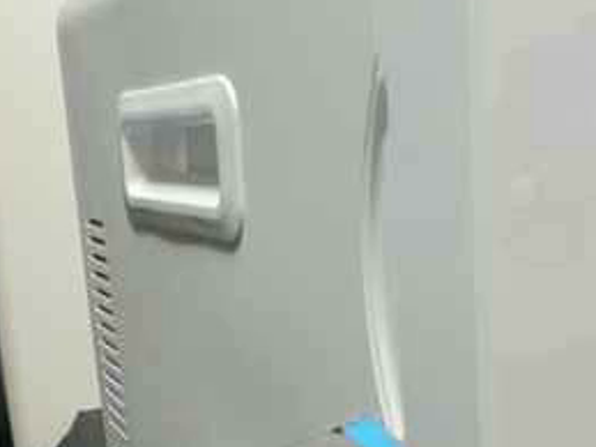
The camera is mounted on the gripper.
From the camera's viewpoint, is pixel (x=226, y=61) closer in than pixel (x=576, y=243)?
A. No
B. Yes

A

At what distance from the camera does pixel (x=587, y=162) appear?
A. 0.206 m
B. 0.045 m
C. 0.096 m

A

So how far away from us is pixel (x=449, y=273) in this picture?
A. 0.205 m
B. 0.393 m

A

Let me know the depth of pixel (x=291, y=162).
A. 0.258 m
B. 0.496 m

A

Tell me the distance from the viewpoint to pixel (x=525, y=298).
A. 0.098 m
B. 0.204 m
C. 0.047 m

B

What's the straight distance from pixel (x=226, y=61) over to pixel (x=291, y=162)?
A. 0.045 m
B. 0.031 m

A

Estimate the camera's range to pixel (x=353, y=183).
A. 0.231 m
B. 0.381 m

A

